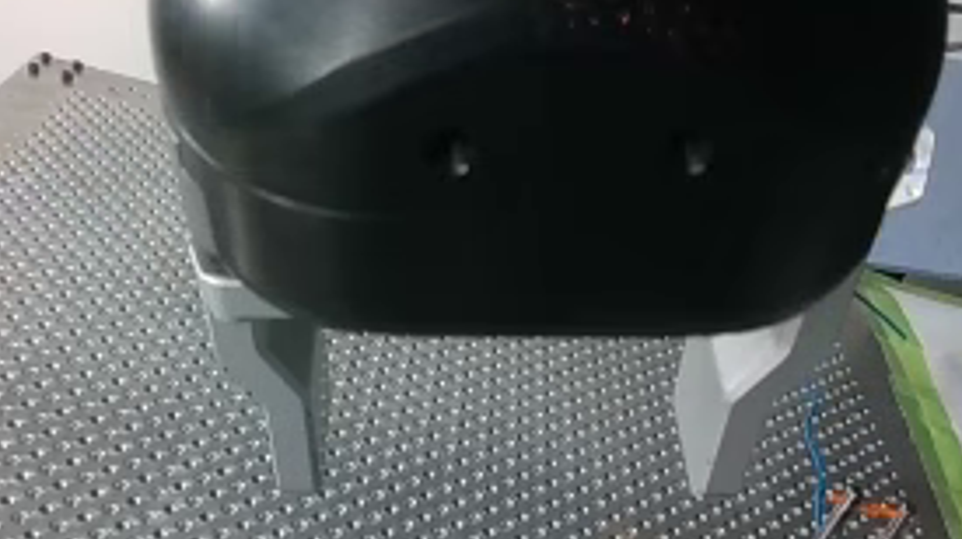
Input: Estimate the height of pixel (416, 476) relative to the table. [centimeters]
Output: It's 0.0 centimetres up.
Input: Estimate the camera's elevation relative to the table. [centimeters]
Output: The camera is at 41.4 centimetres.
